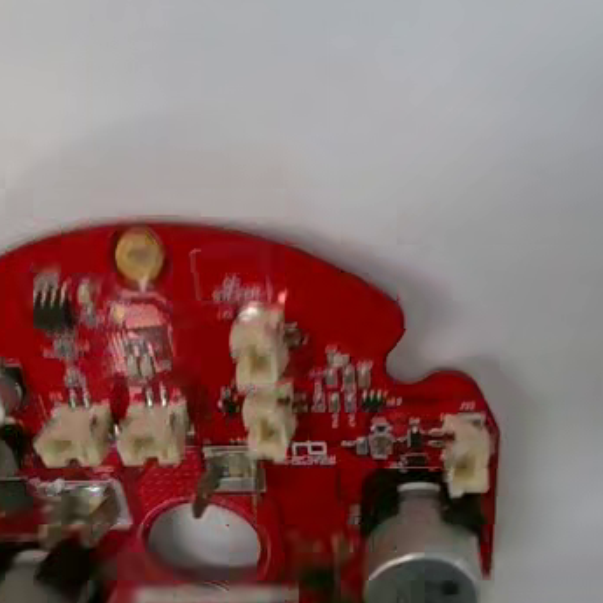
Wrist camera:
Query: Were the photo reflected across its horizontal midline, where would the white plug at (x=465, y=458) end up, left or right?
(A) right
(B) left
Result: (A)
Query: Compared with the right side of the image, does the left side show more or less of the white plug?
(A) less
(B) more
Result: (A)
